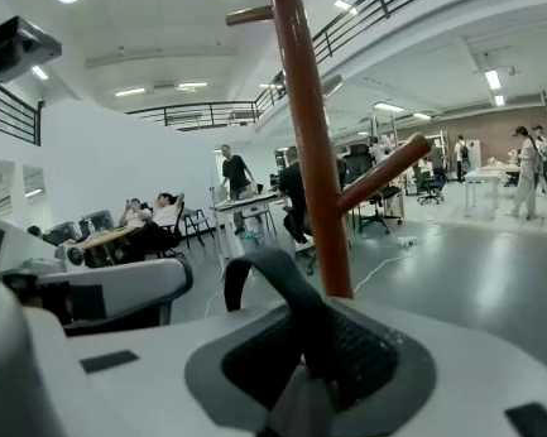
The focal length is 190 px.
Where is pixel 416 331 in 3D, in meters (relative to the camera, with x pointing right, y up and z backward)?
(0.054, -0.046, -0.056)

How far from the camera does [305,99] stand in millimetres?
142

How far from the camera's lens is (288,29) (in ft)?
0.426

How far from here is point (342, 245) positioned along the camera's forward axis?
0.167 m

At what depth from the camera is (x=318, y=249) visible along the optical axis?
174 mm

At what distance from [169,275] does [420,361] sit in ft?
0.441

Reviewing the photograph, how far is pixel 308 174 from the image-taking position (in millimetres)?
159

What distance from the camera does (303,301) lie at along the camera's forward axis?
0.305ft

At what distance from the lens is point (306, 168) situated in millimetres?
159

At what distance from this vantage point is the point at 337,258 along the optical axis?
168 mm

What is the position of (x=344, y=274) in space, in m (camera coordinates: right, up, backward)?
(0.066, -0.055, -0.172)

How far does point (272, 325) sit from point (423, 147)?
144mm

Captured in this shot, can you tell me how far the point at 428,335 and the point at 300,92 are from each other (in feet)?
0.596

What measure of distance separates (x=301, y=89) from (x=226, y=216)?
2.016 meters

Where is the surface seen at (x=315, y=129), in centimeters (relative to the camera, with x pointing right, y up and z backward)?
(3.3, 7.5, -14.6)

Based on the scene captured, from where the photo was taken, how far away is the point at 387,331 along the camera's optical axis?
0.062 m
